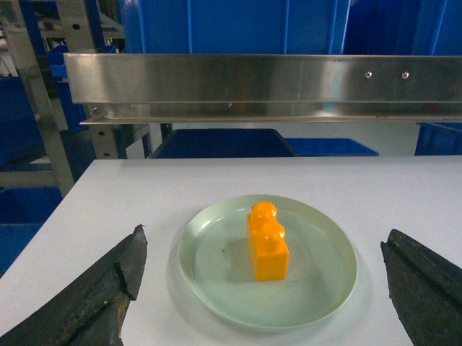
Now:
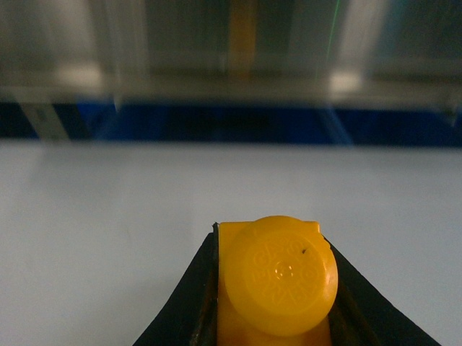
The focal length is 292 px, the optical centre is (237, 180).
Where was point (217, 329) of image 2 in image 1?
on the gripper
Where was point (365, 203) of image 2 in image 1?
[326, 178]
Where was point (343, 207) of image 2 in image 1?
[312, 180]
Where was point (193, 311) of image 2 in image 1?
on the gripper
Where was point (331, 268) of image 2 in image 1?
on the gripper
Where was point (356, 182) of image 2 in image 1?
[320, 169]
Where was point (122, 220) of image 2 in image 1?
[175, 190]
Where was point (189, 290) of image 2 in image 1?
on the gripper
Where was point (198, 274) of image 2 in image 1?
on the gripper
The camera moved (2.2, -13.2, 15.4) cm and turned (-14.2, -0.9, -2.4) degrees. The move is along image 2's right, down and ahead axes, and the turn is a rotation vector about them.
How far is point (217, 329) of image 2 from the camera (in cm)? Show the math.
Match in image 1: it moves with the camera, so can't triangulate
Estimated depth ≈ 7.3 cm
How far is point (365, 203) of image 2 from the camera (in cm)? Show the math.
Match in image 1: (326, 178)
Lens distortion: small
Corrected for the turn = (326, 178) rotated by (14.2, 0.9, 2.4) degrees = (336, 108)
Disparity in y = 108 − 203 = -95 px
Pixels from centre = 108 − 180 = -72 px
Depth = (focal length × move down − pixels from centre × move ahead) ÷ disparity = (292 × (-13.2) − (-72) × 15.4) ÷ (-95) = (-3854.4 − (-1108.8)) ÷ (-95) = -2745.6 ÷ (-95) = 28.9 cm
